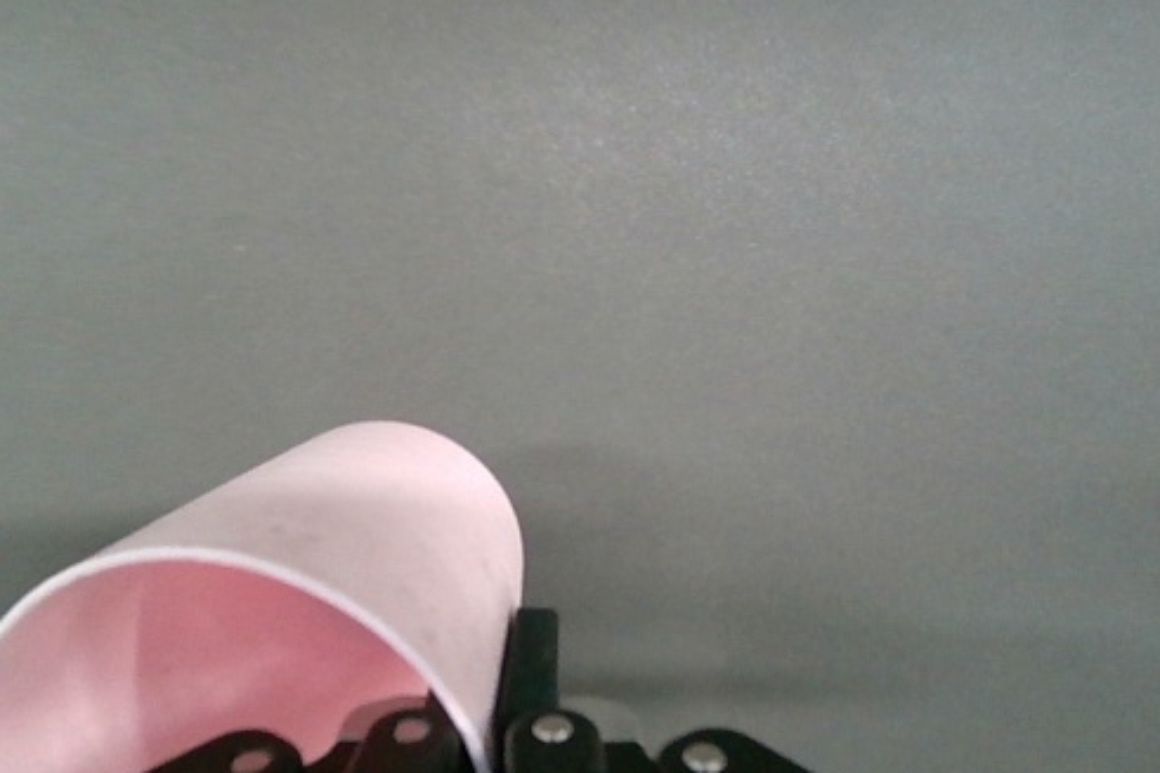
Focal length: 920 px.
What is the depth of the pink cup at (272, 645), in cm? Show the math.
Real size ≈ 7.7 cm
Endpoints: (10, 612), (497, 675)
Size in the image = √((497 - 10)² + (675 - 612)²) = 491 px
Depth = focal length · real size / size in the image = 920 · 7.7 / 491 = 14.4 cm
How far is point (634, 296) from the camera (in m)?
0.237
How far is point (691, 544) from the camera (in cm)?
23.8
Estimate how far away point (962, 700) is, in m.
0.241
